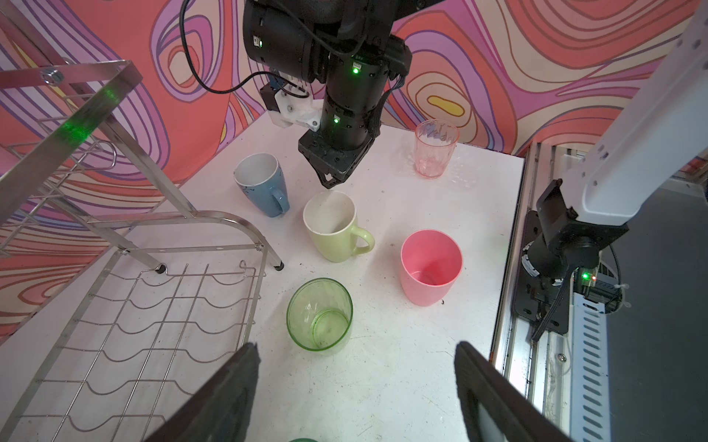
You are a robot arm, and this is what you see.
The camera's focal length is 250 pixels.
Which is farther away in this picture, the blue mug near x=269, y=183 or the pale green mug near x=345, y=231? The blue mug sits farther back.
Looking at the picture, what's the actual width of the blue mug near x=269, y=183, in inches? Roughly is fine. Close to 3 inches.
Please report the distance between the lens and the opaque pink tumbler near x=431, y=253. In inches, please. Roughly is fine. Close to 15 inches.
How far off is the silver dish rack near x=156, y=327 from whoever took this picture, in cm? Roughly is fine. The depth is 40 centimetres.
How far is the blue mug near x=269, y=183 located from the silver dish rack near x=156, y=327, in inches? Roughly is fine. Best guess: 11 inches.
